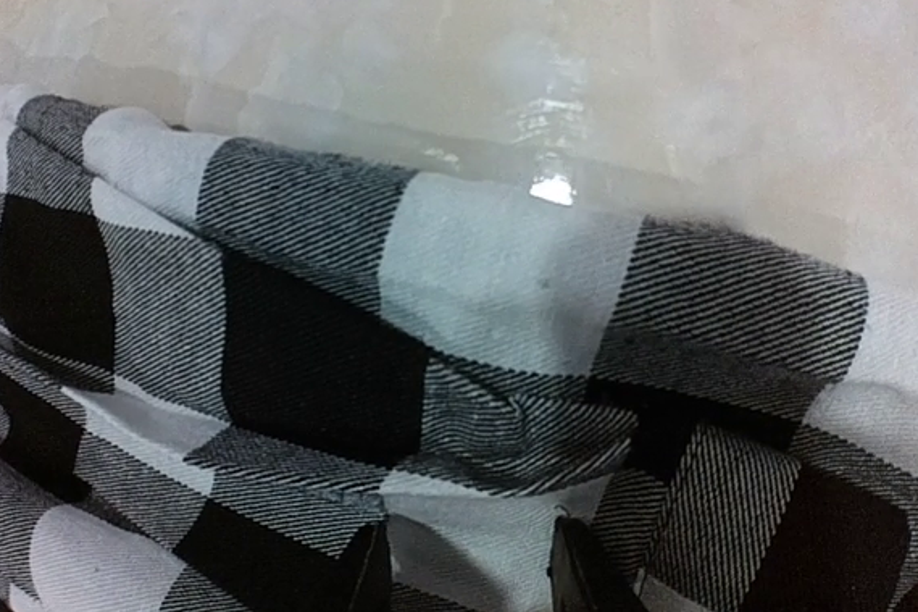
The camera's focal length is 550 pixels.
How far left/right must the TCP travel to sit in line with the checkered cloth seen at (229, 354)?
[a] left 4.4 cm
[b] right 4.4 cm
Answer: a
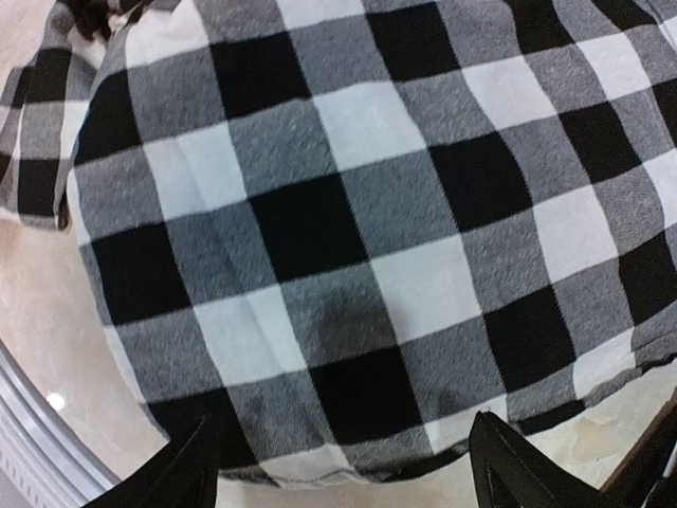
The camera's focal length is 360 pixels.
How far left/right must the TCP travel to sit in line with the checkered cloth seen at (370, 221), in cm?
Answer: right 1.2 cm
